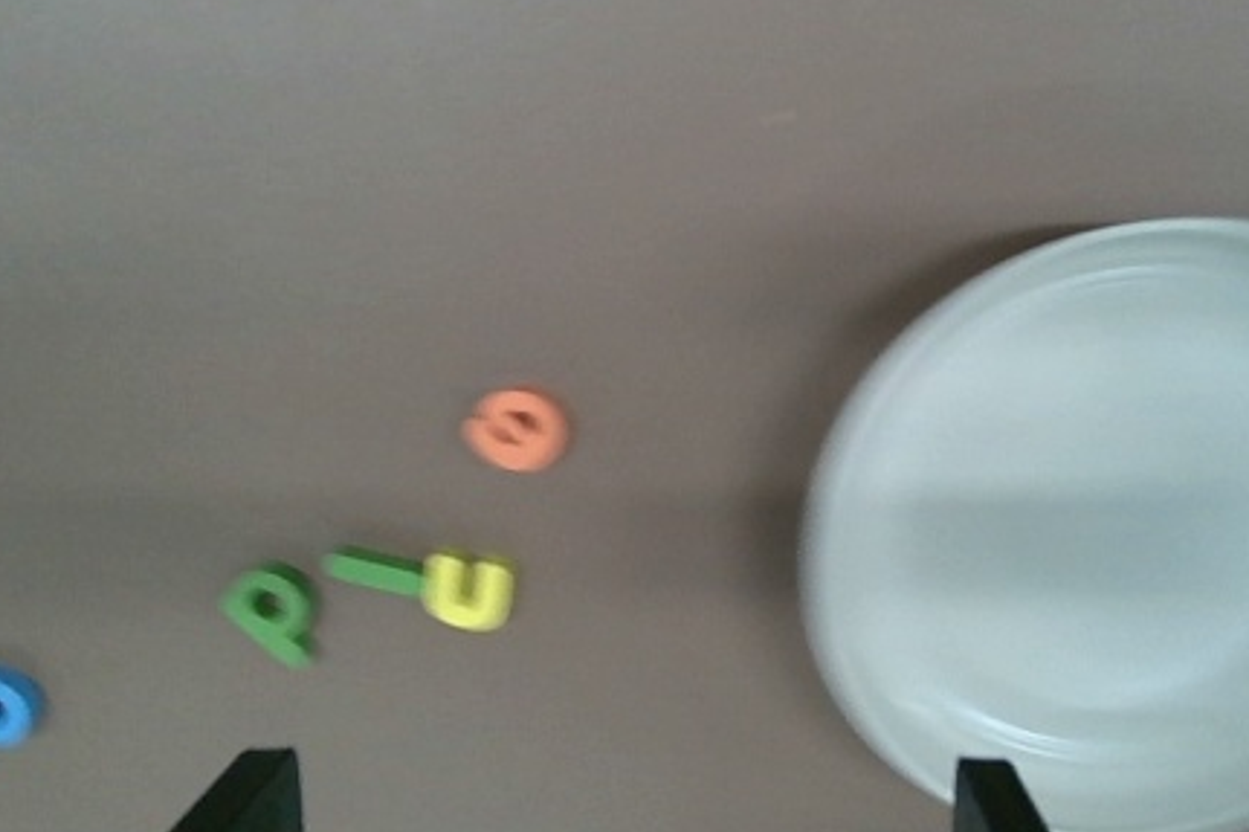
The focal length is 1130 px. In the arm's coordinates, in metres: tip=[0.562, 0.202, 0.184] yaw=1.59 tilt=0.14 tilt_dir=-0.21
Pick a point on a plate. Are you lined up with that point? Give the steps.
Plate: pixel (1157, 537)
Where the gripper would land: (690, 415)
Gap right in the picture ≈ 0.146 m
Gap up in the picture ≈ -0.040 m
Picture right, in the arm's axes = (cos(yaw), sin(yaw)) = (cos(1.59), sin(1.59)) = (-0.019, 1.000)
Picture up, in the arm's axes = (-sin(yaw), cos(yaw)) = (-1.000, -0.019)
Move = gap right × picture right + gap up × picture up = 0.146 × (-0.019, 1.000) + (-0.040) × (-1.000, -0.019) = (0.037, 0.147) m
Goal = tip + move = (0.562, 0.202) + (0.037, 0.147) = (0.599, 0.349) m
Length of the move = √(0.037² + 0.147²) = 0.152 m
Lined up (within 0.02 m)? 0.152 ≥ 0.02, so no
